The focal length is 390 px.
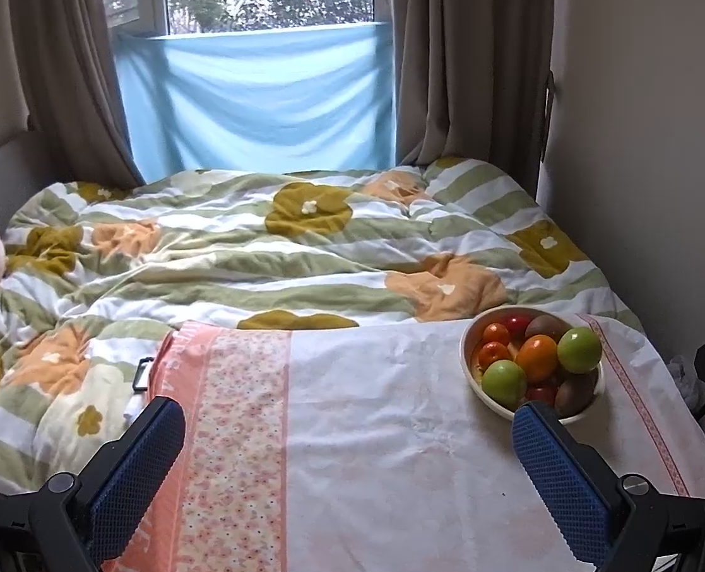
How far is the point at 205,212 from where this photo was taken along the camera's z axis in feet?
3.748

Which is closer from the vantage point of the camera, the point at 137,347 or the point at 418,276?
the point at 137,347

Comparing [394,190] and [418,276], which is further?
[394,190]

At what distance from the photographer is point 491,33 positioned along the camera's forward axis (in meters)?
1.086

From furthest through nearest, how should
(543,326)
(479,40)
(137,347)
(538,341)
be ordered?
1. (479,40)
2. (137,347)
3. (543,326)
4. (538,341)

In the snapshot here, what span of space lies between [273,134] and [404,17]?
0.714m

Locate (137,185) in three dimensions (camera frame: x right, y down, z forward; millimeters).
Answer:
(-912, -430, 1436)

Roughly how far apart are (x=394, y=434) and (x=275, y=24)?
1.521 metres

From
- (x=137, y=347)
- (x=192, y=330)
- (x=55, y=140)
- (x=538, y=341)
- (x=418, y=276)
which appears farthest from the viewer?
(x=55, y=140)

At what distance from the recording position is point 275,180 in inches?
47.52

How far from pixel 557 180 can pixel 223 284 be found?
49.76 inches

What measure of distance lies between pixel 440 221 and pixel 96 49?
4.694 ft

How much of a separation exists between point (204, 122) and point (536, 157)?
4.521ft

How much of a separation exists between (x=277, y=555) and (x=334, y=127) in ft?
5.017

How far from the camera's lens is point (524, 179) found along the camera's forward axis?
1.480 m

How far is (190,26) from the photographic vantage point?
1.212 metres

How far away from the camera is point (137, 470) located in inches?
3.07

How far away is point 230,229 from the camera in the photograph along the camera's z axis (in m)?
1.064

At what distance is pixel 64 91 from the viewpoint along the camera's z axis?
106.7 centimetres

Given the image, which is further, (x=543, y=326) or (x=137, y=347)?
(x=137, y=347)

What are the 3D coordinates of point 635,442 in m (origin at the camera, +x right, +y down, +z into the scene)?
(0.351, 0.192, 0.356)

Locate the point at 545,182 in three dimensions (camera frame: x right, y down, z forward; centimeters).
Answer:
(79.5, -42.9, 142.6)

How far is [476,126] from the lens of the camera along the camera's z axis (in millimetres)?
1276
